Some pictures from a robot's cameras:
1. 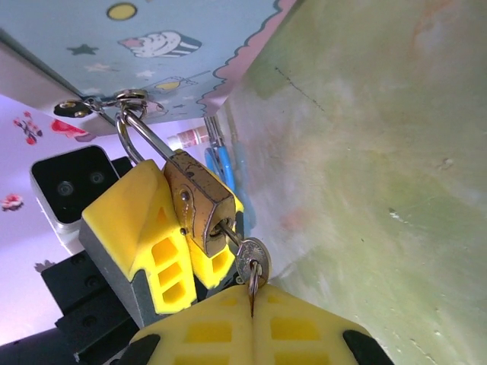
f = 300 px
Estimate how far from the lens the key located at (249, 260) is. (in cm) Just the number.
9.1

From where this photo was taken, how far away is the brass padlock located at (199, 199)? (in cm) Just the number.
9.1

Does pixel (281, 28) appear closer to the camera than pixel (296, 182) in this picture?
Yes

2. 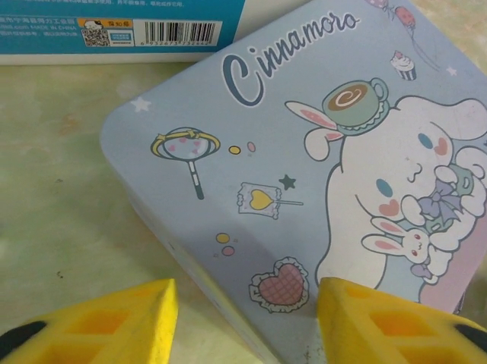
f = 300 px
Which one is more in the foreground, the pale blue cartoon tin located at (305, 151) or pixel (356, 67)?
pale blue cartoon tin located at (305, 151)

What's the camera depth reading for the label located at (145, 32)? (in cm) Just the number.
16.1

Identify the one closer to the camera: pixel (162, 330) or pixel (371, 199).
pixel (162, 330)

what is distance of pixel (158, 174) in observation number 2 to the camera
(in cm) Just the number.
9.7

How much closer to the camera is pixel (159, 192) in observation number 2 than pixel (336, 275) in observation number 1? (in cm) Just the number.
4.5

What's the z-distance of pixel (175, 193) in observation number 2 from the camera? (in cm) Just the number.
9.6

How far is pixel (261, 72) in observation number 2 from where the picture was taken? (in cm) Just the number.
12.0

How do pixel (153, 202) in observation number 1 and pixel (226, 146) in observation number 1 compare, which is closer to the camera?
pixel (153, 202) in observation number 1

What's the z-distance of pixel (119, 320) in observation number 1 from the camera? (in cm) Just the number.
13.7

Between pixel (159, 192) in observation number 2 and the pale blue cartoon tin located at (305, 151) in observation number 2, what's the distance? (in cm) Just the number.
5.4

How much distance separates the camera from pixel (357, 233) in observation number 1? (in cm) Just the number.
11.0

